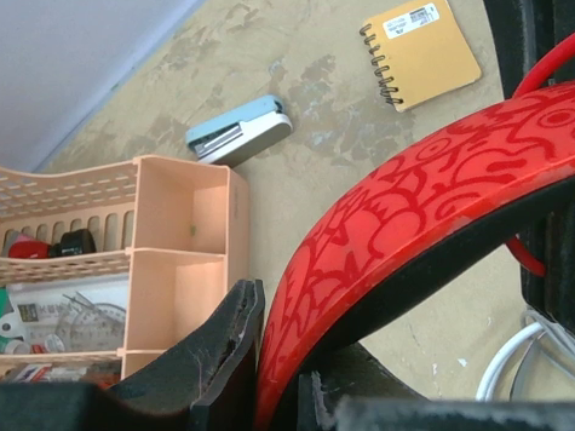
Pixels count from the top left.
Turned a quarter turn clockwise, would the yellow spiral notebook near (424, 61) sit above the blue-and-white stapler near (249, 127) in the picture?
no
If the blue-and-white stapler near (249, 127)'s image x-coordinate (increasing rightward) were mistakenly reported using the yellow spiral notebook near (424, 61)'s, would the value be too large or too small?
too large
